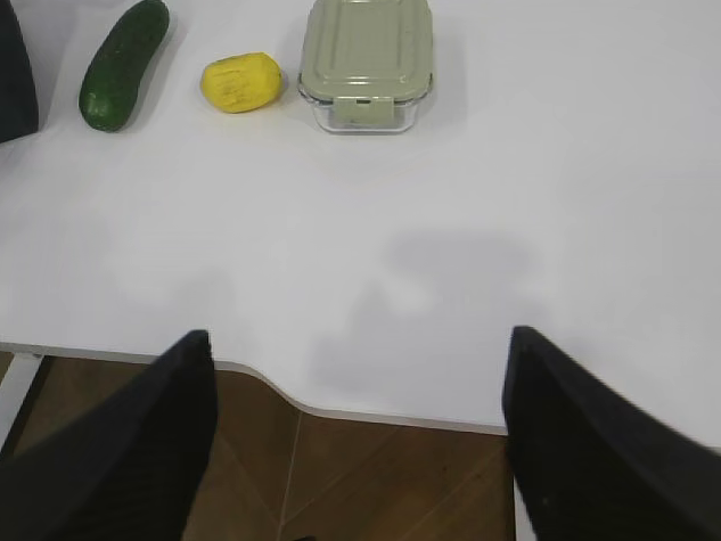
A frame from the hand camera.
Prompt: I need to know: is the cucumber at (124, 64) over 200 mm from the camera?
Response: yes

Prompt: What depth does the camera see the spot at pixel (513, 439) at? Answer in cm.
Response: Maybe 11.3 cm.

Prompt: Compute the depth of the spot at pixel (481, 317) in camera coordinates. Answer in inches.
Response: It's roughly 14.9 in from the lens.

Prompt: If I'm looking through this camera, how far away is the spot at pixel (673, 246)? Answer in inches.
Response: Roughly 15.8 in from the viewpoint.

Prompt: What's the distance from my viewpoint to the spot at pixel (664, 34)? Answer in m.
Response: About 0.522 m.

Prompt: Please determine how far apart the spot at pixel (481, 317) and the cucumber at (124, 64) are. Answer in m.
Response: Close to 0.373 m.

